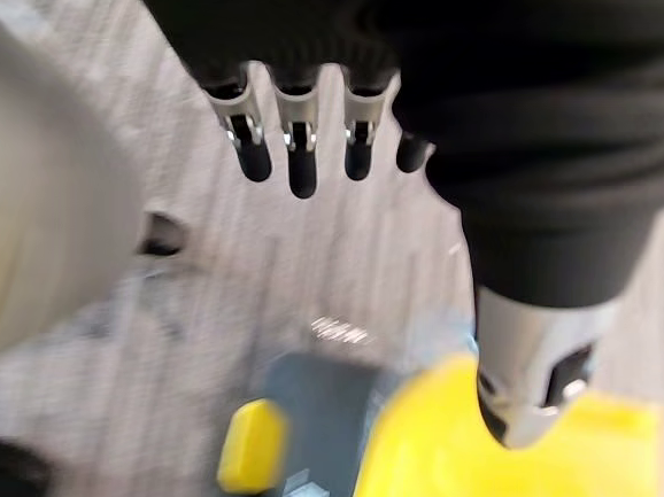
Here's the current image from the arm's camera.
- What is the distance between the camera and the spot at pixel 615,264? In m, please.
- approx. 0.06 metres
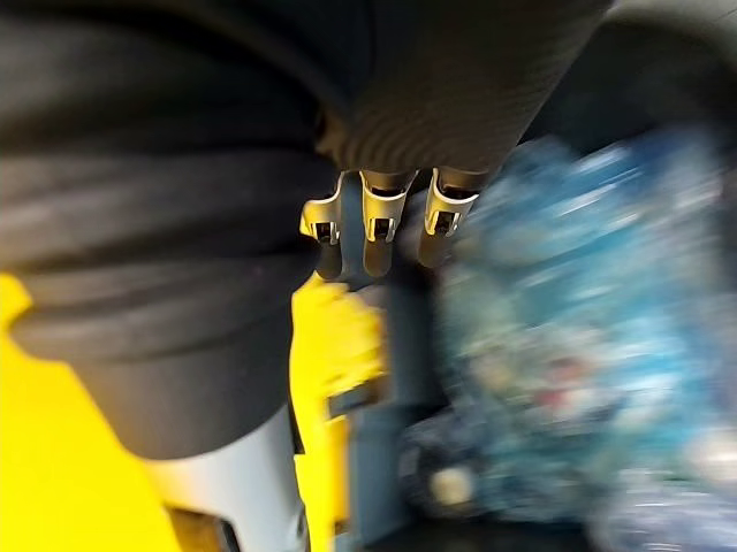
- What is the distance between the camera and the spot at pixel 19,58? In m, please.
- approx. 0.03 metres
